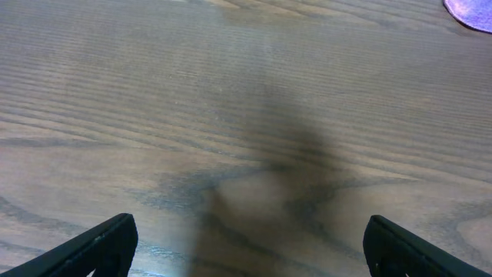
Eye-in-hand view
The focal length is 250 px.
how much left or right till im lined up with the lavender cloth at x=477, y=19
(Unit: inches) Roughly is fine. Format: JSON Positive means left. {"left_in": -10}
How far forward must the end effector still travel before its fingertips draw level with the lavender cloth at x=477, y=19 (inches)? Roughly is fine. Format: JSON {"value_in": 10}
